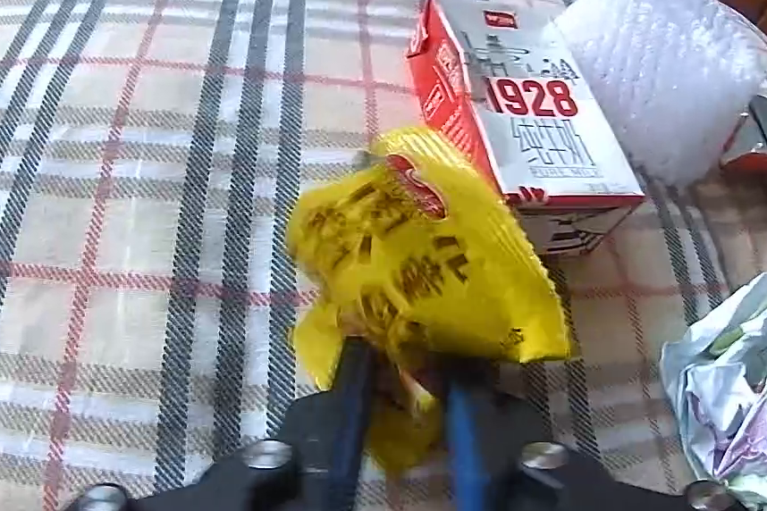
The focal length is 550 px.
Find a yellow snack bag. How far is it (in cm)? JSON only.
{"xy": [419, 271], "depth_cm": 10.0}
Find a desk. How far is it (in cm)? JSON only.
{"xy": [9, 197], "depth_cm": 12.6}
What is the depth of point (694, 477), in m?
0.131
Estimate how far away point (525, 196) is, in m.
0.132
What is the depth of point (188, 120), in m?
0.155
